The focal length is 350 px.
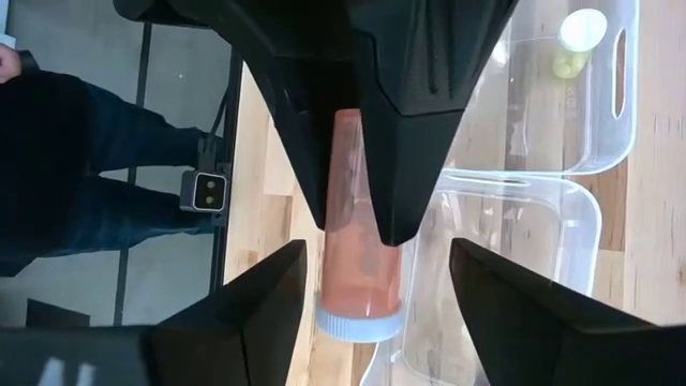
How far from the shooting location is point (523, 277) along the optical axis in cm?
7.7

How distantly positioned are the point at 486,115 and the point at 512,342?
269 millimetres

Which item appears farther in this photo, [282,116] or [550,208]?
[550,208]

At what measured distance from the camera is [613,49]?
0.269 m

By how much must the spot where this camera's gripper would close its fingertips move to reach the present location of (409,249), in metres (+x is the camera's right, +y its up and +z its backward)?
(0.046, -0.035, -0.220)

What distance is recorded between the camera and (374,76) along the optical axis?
0.068 metres

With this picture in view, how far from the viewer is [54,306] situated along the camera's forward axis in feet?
7.101

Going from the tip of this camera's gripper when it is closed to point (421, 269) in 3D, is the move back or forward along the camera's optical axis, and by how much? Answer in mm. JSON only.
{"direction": "forward", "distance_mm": 214}

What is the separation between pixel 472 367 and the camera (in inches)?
11.82

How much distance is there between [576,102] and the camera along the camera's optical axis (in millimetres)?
278

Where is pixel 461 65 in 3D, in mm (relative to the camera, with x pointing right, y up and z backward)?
(21, 24, -65)

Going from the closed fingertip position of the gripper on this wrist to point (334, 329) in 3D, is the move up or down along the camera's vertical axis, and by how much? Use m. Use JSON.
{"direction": "down", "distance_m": 0.020}

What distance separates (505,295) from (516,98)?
0.882ft

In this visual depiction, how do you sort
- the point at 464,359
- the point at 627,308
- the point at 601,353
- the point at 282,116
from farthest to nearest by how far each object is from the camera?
the point at 464,359
the point at 627,308
the point at 282,116
the point at 601,353

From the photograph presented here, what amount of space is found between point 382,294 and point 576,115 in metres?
0.267

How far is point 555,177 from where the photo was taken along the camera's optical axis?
0.921 feet

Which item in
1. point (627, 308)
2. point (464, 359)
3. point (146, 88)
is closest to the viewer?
point (627, 308)

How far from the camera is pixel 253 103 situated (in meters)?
0.427

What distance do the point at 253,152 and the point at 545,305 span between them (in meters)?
0.394

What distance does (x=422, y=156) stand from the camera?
2.96 inches

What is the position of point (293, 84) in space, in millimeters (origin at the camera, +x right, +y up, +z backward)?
(-16, 30, -96)

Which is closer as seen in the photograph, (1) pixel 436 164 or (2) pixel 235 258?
(1) pixel 436 164

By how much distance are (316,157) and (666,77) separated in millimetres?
299

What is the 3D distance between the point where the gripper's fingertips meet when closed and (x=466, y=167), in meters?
0.227

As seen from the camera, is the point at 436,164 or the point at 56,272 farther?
the point at 56,272

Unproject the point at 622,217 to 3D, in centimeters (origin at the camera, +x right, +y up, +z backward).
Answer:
(20.7, -1.9, -26.1)

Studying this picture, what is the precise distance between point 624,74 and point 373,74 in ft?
0.966
